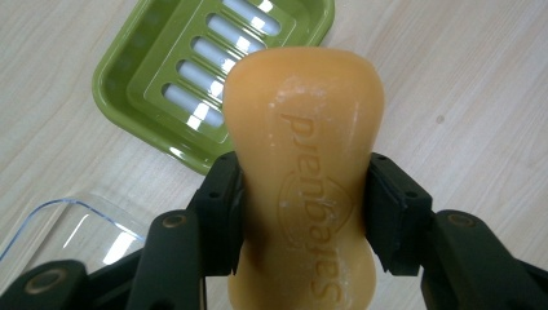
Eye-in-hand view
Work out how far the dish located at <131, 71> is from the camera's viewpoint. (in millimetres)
Looking through the camera, the dish located at <131, 71> is about 160 millimetres away.

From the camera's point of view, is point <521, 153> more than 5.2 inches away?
yes

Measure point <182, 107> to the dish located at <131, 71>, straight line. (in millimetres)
Measured in 3D, the distance from point <182, 107> to the dish located at <131, 71> is 35 millimetres.

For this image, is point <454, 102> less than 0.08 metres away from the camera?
no

